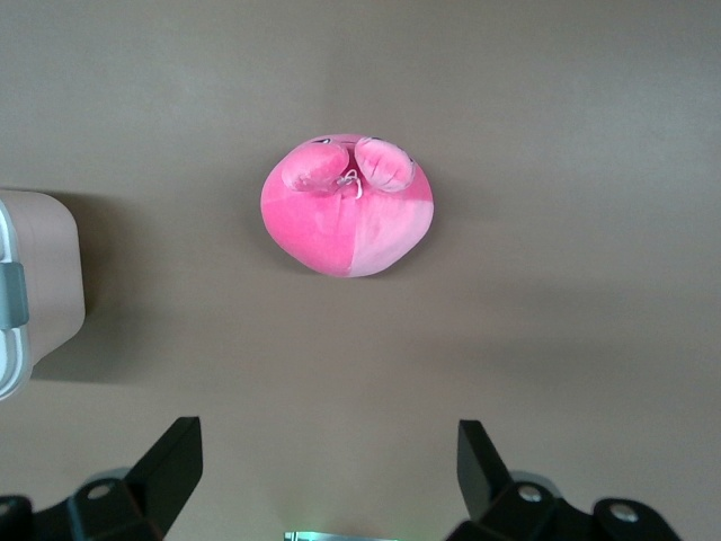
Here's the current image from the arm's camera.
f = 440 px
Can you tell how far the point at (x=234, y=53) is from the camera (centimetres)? 50.9
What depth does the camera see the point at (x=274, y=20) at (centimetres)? 50.0
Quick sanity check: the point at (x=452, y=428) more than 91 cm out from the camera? No.
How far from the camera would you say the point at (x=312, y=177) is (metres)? 0.348
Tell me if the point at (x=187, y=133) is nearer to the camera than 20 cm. No.
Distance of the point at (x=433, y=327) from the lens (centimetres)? 58.0
